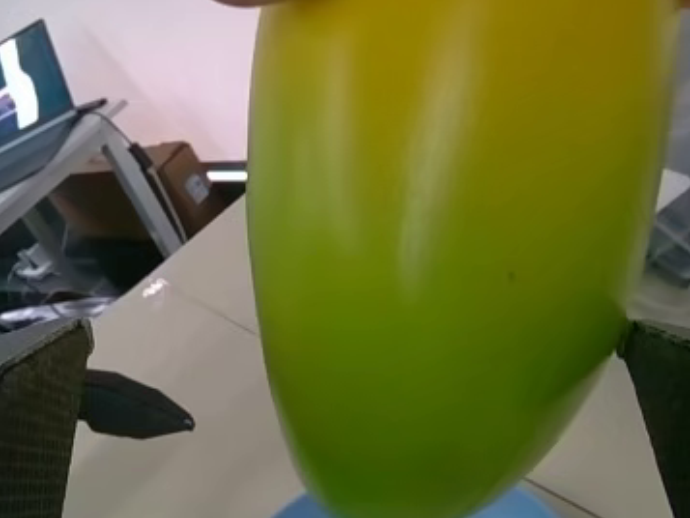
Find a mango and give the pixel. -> (459,209)
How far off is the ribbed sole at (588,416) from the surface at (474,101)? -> I'd need a view that shows the ribbed sole, and this one doesn't.
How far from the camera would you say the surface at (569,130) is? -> 3.2 inches.
